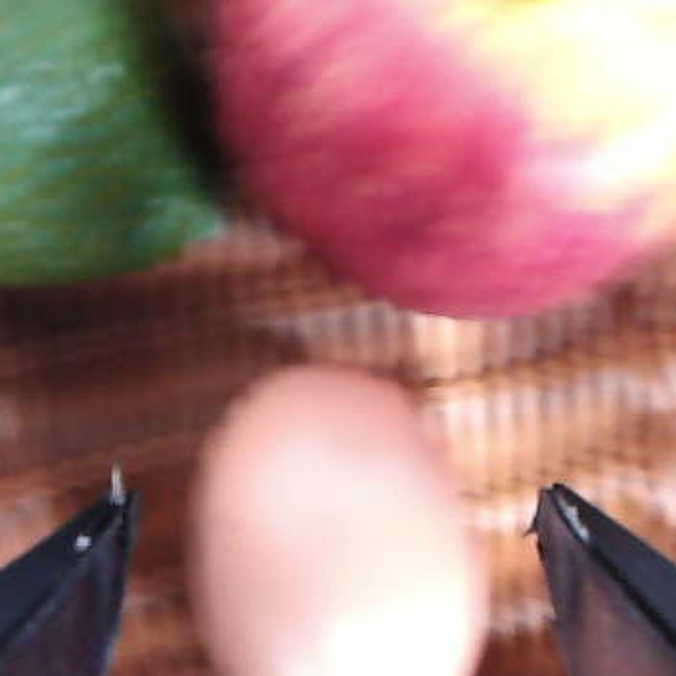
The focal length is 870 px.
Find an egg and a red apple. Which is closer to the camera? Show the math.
Egg: pixel (336, 573), depth ~ 12.2 cm
Red apple: pixel (506, 62), depth ~ 8.7 cm
Comparison: 8.7 < 12.2
Answer: red apple
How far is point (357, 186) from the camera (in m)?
0.093
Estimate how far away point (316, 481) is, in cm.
12.3
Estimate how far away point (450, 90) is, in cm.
8.6
